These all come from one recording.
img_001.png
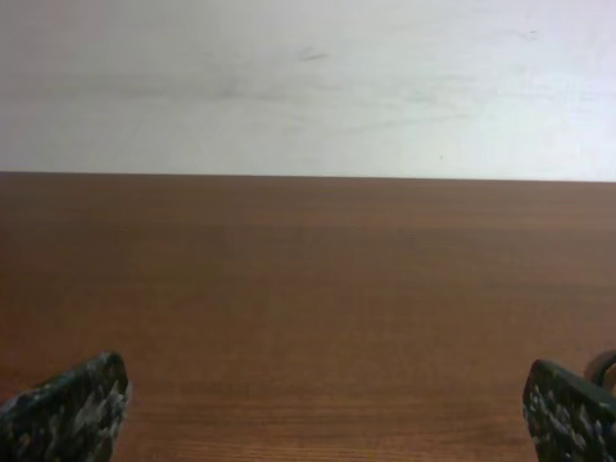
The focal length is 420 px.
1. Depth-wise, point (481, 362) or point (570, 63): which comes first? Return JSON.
{"value": "point (481, 362)"}
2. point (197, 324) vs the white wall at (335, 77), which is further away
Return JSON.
{"value": "white wall at (335, 77)"}
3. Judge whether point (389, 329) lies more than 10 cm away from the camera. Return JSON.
{"value": true}
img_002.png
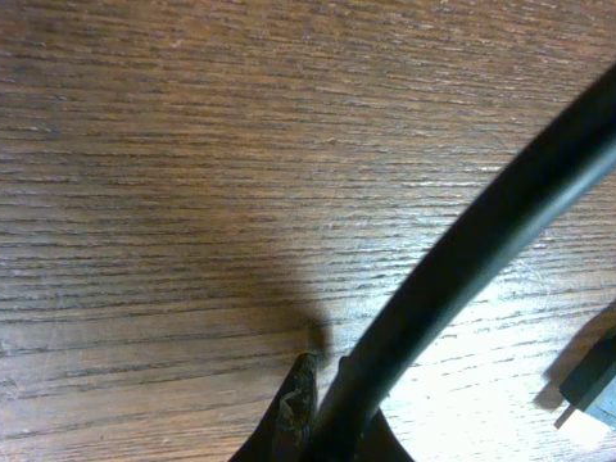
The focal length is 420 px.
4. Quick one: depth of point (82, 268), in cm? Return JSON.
{"value_cm": 8.2}
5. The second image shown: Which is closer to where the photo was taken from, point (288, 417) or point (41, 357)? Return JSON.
{"value": "point (288, 417)"}
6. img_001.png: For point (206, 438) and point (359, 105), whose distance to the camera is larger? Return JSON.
{"value": "point (359, 105)"}
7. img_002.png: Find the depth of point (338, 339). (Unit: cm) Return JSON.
{"value_cm": 10.0}
